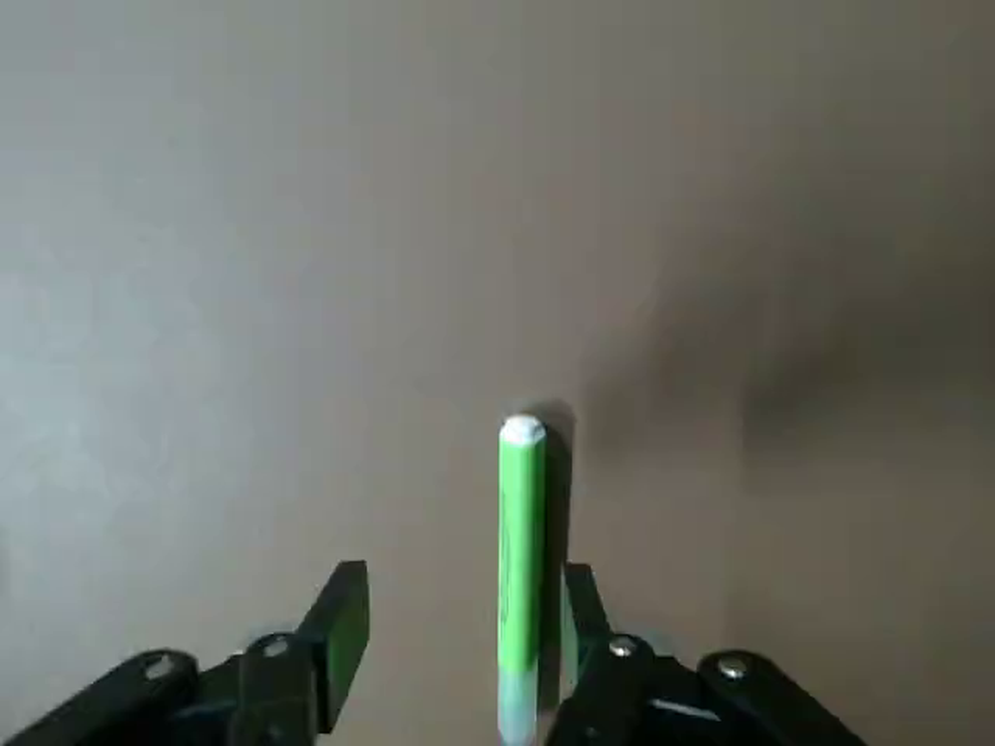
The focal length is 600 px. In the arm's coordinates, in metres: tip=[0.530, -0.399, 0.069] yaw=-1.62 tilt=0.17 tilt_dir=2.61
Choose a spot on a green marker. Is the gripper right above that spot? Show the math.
Green marker: pixel (523, 560)
Going straight down, the gripper lands at: (489, 483)
Error right in the picture ~ 0.012 m
Error up in the picture ~ -0.024 m
Picture right, in the arm's axes = (cos(yaw), sin(yaw)) = (cos(-1.62), sin(-1.62)) = (-0.049, -0.999)
Picture up, in the arm's axes = (-sin(yaw), cos(yaw)) = (0.999, -0.049)
Move = error right * picture right + error up * picture up = 0.012 * (-0.049, -0.999) + (-0.024) * (0.999, -0.049) = (-0.025, -0.011) m
Goal = tip + move = (0.530, -0.399) + (-0.025, -0.011) = (0.505, -0.410) m
Distance to move = sqrt((-0.025)**2 + (-0.011)**2) = 0.027 m
Lined up (within 0.02 m)? 0.027 >= 0.02, so no
